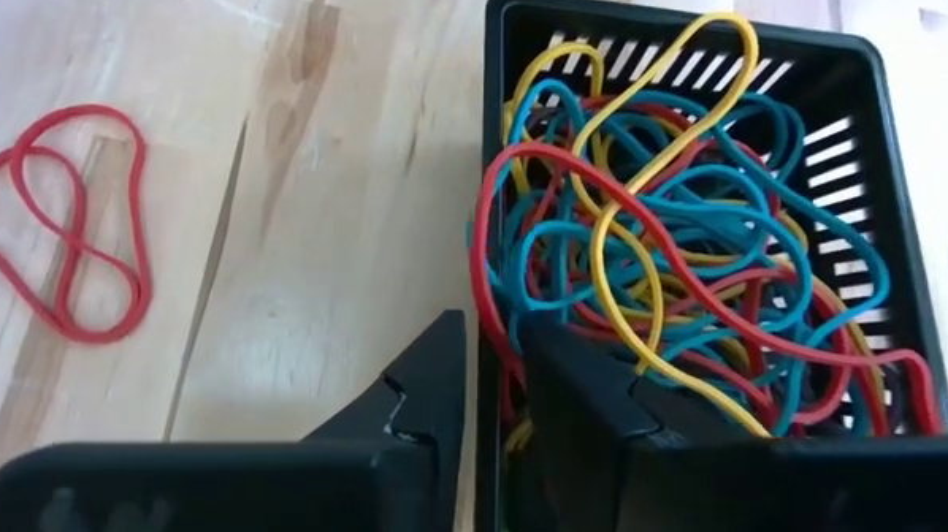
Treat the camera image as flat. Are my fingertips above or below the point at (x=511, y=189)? below
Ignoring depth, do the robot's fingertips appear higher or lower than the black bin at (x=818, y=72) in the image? lower
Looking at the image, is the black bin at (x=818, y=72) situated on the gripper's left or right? right
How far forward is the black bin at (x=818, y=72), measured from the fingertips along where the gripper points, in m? roughly 0.061m
